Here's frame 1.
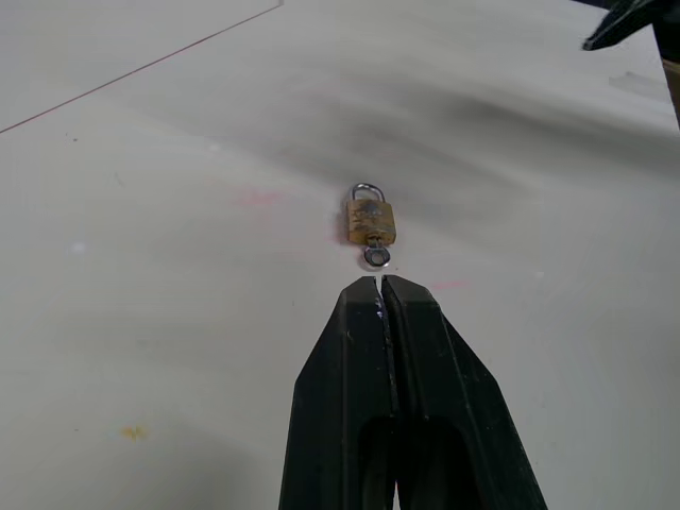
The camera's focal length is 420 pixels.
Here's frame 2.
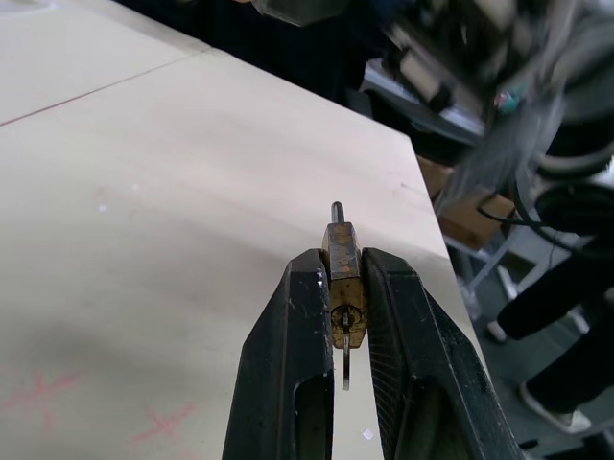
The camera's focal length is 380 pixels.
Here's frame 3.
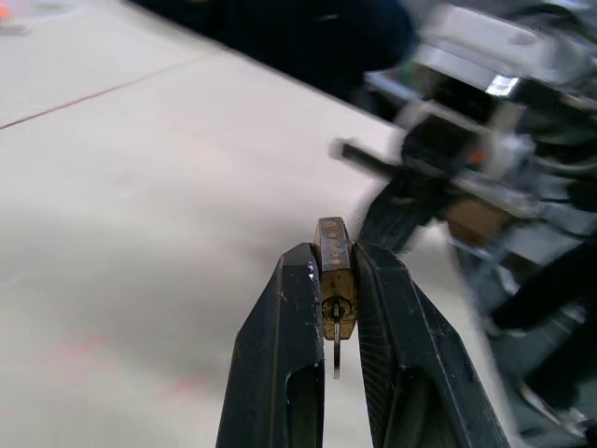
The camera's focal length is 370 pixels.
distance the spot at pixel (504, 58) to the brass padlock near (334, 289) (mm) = 121
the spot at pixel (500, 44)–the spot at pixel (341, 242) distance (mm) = 112
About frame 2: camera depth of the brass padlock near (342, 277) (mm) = 87
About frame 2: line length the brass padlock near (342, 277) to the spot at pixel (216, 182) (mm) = 245
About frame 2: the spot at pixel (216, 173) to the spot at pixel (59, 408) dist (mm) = 216
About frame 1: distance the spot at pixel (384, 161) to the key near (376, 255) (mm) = 77
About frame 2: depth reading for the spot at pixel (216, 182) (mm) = 312
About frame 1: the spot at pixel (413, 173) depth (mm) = 240
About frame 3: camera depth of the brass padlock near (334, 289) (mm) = 90
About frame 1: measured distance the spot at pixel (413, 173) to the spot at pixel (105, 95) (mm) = 194
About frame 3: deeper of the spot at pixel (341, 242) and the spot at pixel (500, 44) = spot at pixel (500, 44)
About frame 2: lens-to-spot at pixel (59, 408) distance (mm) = 142
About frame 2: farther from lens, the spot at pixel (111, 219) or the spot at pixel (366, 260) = spot at pixel (111, 219)
